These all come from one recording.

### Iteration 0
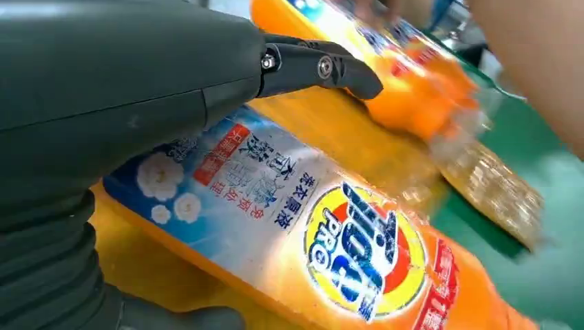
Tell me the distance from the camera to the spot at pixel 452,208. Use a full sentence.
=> The distance between the lens and the spot at pixel 452,208 is 9.4 in.
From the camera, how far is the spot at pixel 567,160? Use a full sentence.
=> The distance between the lens and the spot at pixel 567,160 is 13.2 in.

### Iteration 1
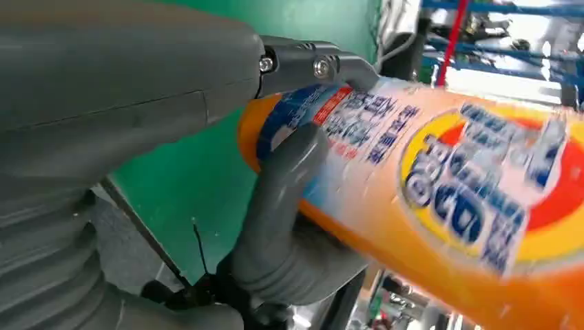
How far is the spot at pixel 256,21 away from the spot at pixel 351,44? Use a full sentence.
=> The spot at pixel 256,21 and the spot at pixel 351,44 sit about 13.5 in from each other.
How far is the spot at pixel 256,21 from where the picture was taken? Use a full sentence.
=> The distance between the camera and the spot at pixel 256,21 comes out to 15.1 in.
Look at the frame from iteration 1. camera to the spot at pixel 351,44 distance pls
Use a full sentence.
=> The range from the camera to the spot at pixel 351,44 is 26.1 in.
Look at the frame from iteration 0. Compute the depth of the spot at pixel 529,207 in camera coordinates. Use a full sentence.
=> The spot at pixel 529,207 lies at roughly 10.4 in from the camera.
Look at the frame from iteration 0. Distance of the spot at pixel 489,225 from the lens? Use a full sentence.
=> The depth of the spot at pixel 489,225 is 9.5 in.
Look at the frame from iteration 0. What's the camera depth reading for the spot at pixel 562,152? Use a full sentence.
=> From the look of it, the spot at pixel 562,152 is 13.5 in from the camera.
